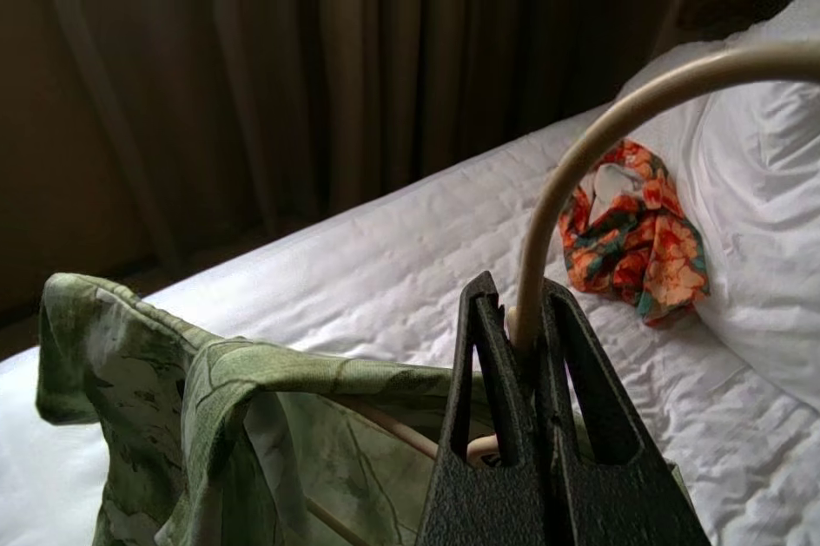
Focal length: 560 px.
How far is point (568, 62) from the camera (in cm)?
202.9
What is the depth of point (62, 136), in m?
1.49
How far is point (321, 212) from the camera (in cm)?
199.2
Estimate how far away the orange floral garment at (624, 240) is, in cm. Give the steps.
Physical size ≈ 23.1 cm
Edges: (567, 268), (682, 212)
Size in pixels = √((682 - 567)² + (268 - 212)²) = 128 px
Distance = focal length · physical size / size in pixels = 560 · 23.1 / 128 = 101.1 cm
